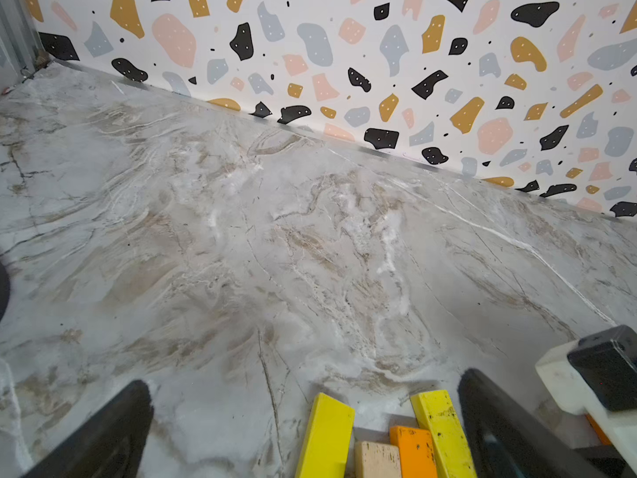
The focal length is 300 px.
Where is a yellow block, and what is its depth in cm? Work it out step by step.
Pixel: (323, 457)
Edges: (305, 434), (349, 445)
Apparent size = √((349 − 305)² + (445 − 434)²) = 45 px
Real size ≈ 3.2 cm
Distance = focal length × real size / apparent size = 300 × 3.2 / 45 = 21.3 cm
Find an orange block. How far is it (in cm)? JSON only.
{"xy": [414, 443], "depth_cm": 22.3}
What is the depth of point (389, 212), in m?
0.391
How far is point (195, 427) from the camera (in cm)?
20.7
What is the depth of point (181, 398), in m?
0.215
